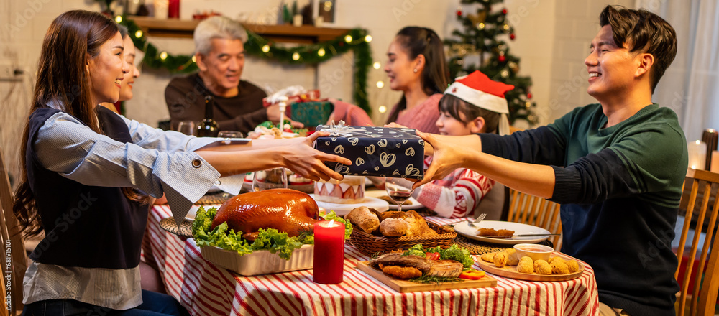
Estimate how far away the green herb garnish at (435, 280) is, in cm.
134.2
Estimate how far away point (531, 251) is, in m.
1.507
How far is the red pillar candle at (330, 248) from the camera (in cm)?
135.6
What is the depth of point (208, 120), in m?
3.076
